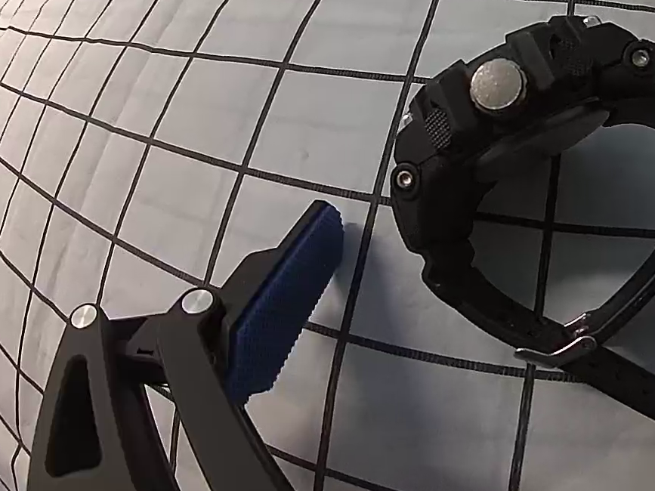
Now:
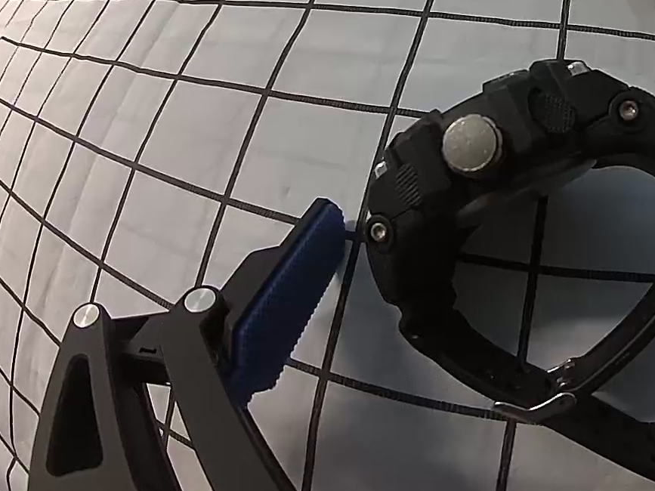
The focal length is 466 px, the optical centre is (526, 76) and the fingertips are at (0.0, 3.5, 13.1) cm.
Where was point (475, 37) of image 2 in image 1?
[488, 9]
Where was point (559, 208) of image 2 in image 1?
[571, 168]
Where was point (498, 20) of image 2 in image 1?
out of view
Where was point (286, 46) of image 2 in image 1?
[303, 21]
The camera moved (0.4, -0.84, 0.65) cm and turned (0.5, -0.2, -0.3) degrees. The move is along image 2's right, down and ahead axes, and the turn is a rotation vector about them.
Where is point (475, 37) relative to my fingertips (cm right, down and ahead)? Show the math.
Match in image 1: (488, 9)
Lens distortion: small
With the camera's turn undone = (488, 9) rotated by (-0.5, 0.2, 0.3) degrees = (490, 13)
Disparity in y = 13 - 37 = -24 px
Pixels from centre = 13 - 76 = -63 px
Depth = (focal length · move down - pixels from centre · move ahead) / disparity = (466 · (-0.84) - (-63) · 0.65) / (-24) = (-391.44 - (-40.95)) / (-24) = -350.49 / (-24) = 14.6 cm
Right of the camera = (x - centre x) · depth / focal length = (475 - 526) · 14.6 / 466 = -1.6 cm
Down from the camera = (y - centre y) · depth / focal length = (37 - 76) · 14.6 / 466 = -1.2 cm
Offset = (right, down, depth) - fingertips = (-1.6, -1.2, 14.6) - (0.0, 3.5, 13.1) = (-1.6, -4.7, 1.5) cm
Would the fingertips close on that exact spot? no
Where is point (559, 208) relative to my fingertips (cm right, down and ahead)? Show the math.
Match in image 1: (571, 168)
Lens distortion: too large to triangulate
Estimated depth ≈ 11.6 cm
Right of the camera = (x - centre x) · depth / focal length = (559 - 526) · 11.6 / 466 = 0.8 cm
Down from the camera = (y - centre y) · depth / focal length = (208 - 76) · 11.6 / 466 = 3.3 cm
Offset = (right, down, depth) - fingertips = (0.8, 3.3, 11.6) - (0.0, 3.5, 13.1) = (0.8, -0.2, -1.5) cm
Would the fingertips close on that exact spot? yes
